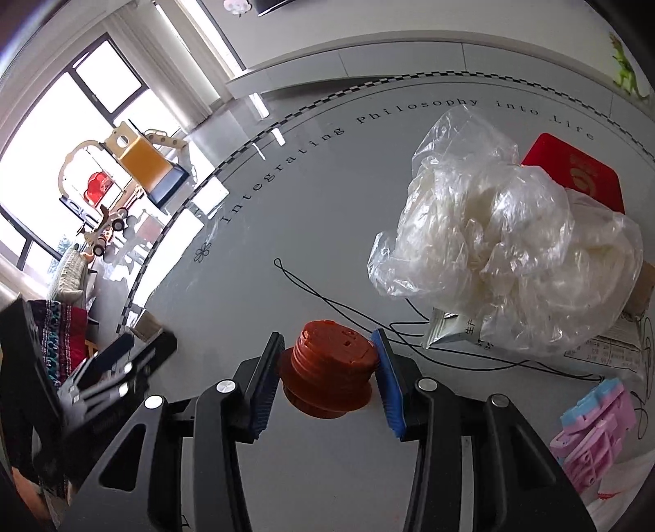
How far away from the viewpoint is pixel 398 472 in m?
0.088

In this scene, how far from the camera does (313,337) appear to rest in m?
0.096

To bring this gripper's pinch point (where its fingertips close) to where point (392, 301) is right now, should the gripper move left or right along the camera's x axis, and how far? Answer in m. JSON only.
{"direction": "right", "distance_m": 0.033}

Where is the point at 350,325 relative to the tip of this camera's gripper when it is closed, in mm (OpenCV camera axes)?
(11, -10, 6)

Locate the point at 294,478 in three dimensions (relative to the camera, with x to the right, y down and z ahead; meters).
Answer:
(-0.018, 0.107, 0.101)

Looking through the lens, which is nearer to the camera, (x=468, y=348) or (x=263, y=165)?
(x=468, y=348)

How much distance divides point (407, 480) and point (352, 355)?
71mm

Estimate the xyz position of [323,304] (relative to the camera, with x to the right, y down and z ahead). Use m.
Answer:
(-0.003, 0.016, 0.147)

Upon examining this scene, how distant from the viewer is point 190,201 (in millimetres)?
287

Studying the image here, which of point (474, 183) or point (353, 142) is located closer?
point (474, 183)

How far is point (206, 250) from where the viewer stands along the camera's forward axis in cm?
21.8

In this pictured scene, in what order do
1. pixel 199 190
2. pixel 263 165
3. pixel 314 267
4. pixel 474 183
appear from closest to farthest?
pixel 474 183 < pixel 314 267 < pixel 263 165 < pixel 199 190

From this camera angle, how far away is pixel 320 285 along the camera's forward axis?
154mm

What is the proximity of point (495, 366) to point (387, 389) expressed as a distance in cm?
6.2

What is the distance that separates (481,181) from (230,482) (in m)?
0.101

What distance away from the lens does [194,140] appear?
2105 millimetres

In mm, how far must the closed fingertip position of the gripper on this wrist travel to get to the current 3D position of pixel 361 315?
24

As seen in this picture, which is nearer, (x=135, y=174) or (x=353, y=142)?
(x=353, y=142)

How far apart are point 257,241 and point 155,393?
0.160m

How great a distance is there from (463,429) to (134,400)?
16.0cm

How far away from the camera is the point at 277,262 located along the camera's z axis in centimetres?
17.6

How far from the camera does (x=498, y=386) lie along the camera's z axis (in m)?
0.091

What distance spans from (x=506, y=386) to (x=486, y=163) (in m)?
0.098

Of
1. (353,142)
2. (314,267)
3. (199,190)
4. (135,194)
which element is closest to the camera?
(314,267)

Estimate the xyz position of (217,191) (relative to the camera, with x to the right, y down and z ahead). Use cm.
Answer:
(-13.2, -10.3, 26.8)

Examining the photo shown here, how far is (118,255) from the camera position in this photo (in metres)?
1.509

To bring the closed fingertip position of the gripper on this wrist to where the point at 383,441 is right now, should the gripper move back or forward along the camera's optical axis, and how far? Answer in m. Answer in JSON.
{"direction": "back", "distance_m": 0.030}
